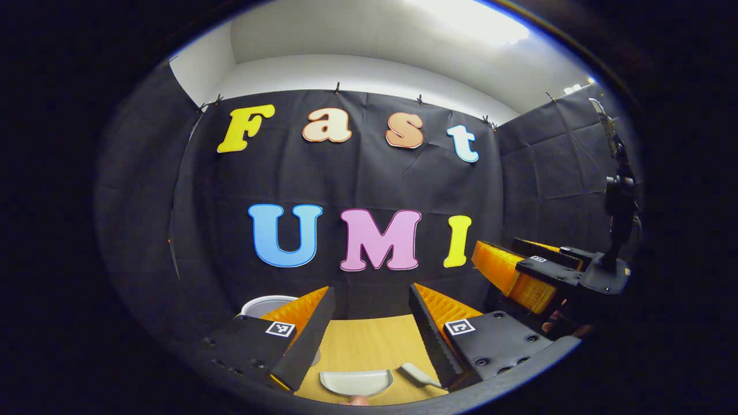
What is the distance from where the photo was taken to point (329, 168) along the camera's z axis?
0.44 m

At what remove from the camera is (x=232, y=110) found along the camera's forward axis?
393mm

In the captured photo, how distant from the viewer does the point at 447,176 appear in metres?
0.49

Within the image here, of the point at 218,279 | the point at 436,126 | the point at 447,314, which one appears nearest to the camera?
the point at 447,314

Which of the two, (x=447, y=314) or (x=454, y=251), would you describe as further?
(x=454, y=251)

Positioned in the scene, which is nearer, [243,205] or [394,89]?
[243,205]

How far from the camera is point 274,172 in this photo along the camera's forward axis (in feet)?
1.35

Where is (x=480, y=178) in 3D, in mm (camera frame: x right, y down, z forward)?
(365, -120, 515)

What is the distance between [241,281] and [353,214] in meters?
0.39

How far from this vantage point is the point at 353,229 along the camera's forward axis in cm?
45.7

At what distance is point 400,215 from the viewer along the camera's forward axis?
477mm

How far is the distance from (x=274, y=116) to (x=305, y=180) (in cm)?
26.0

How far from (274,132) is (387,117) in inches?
12.99

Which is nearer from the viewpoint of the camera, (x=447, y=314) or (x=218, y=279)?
(x=447, y=314)

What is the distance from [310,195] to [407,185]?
0.26 meters

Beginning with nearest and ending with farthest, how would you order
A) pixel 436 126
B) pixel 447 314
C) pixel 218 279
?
1. pixel 447 314
2. pixel 218 279
3. pixel 436 126

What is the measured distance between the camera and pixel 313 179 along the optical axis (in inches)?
17.18

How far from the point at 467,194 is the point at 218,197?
0.72 m

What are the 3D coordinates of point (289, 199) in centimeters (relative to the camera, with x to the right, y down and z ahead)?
(-19.7, -3.1, 42.6)

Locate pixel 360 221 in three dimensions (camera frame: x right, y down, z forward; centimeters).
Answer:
(-2.0, 2.9, 46.0)

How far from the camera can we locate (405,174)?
0.49 meters

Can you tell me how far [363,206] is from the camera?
459mm

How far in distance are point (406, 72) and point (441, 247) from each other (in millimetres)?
785
